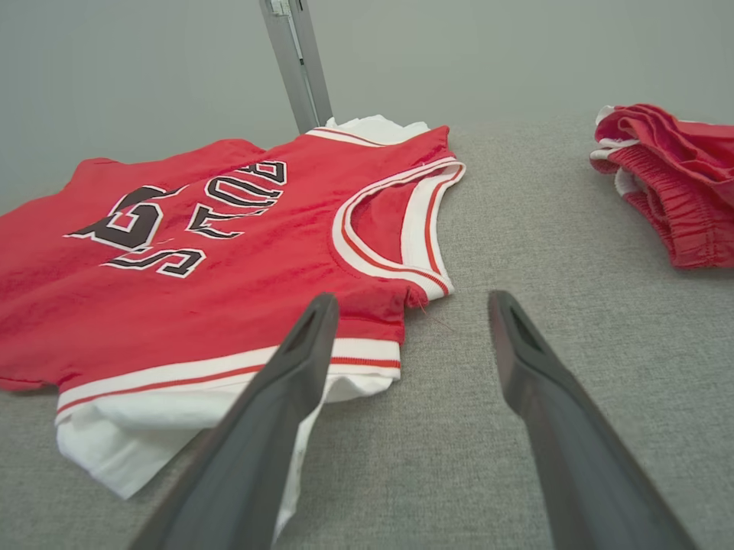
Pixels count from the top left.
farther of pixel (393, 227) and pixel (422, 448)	pixel (393, 227)
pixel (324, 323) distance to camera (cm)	9.6
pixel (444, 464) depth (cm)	14.9
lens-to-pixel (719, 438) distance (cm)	13.4
